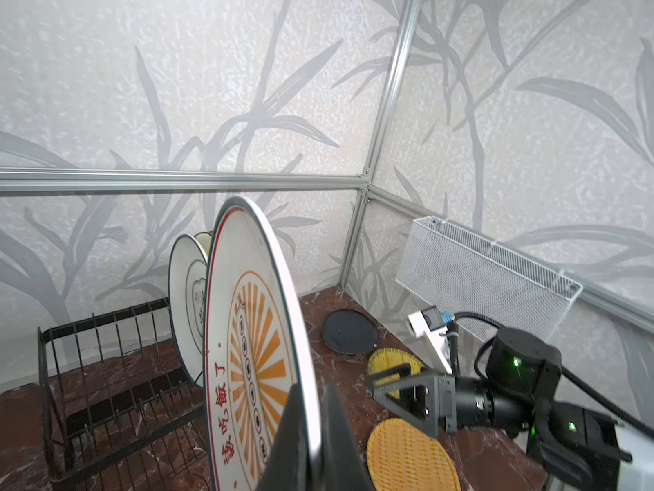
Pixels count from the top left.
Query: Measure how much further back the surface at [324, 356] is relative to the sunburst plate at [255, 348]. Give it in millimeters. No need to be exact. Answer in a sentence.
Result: The offset in depth of the surface at [324, 356] relative to the sunburst plate at [255, 348] is 598 mm.
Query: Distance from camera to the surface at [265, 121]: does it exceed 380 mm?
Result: yep
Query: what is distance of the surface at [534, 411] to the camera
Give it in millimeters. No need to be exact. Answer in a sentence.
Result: The surface at [534, 411] appears at a camera distance of 341 mm.
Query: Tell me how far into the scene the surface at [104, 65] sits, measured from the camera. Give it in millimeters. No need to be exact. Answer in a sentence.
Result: The distance between the lens and the surface at [104, 65] is 440 mm.
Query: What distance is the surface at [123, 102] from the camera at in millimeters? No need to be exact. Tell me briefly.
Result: The camera depth at the surface at [123, 102] is 476 mm.
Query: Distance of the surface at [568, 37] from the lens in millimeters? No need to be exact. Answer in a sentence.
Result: Looking through the camera, the surface at [568, 37] is about 549 mm away.
